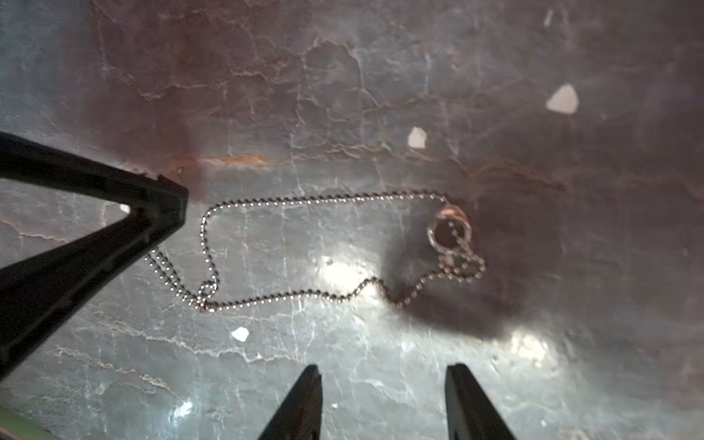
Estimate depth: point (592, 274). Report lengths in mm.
102 mm
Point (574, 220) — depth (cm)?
10.1 cm
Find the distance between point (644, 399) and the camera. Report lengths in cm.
10.4 cm
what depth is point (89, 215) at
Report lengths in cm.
17.4 cm
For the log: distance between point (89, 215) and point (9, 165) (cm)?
10.8 cm
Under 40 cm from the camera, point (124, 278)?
Yes
